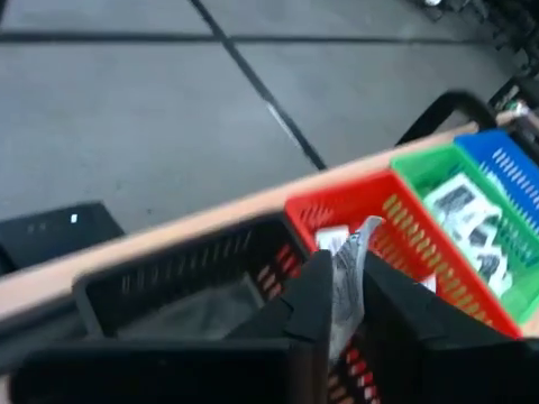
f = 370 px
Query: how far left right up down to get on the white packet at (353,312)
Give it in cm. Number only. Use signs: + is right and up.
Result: [0.1, -0.3]
